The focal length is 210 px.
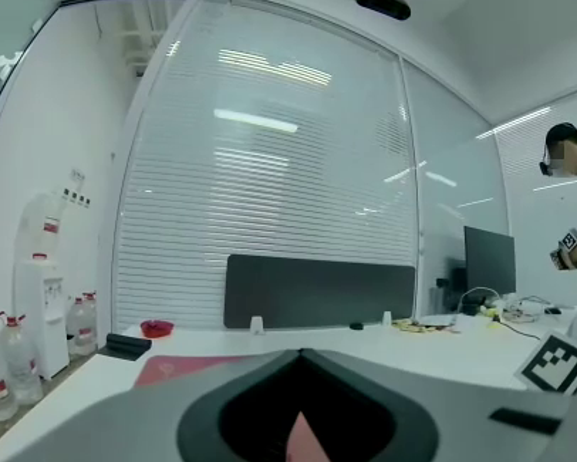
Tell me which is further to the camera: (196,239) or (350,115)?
(350,115)

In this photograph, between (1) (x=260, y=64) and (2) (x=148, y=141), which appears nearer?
(2) (x=148, y=141)

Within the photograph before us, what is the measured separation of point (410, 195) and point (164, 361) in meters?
1.16

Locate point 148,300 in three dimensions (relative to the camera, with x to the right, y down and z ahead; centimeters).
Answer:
(-45.2, 21.8, 60.1)

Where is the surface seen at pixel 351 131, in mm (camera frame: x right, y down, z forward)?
(283, -457, 911)

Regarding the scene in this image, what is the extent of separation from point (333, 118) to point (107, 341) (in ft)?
3.67

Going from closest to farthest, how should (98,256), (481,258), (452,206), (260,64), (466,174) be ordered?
(98,256) → (260,64) → (481,258) → (452,206) → (466,174)

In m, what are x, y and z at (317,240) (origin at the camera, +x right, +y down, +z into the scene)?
(0.109, 0.037, 0.797)

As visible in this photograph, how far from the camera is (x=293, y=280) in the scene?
2.300 feet

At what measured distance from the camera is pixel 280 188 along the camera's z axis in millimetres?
778

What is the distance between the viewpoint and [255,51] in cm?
81.8

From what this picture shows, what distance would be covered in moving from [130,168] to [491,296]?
179.8cm

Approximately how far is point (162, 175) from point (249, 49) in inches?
27.45

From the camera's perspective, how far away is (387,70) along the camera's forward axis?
1.07 meters

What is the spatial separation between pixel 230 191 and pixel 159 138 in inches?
12.67

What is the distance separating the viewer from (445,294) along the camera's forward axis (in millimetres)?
980

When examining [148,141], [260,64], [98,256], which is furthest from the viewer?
[260,64]

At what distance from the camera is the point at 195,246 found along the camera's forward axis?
0.67 m

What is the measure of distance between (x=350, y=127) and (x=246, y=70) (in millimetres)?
516

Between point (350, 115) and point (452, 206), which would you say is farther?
point (452, 206)

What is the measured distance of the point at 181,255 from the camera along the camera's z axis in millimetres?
653

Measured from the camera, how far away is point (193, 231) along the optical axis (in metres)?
0.68

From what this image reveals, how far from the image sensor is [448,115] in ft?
3.95
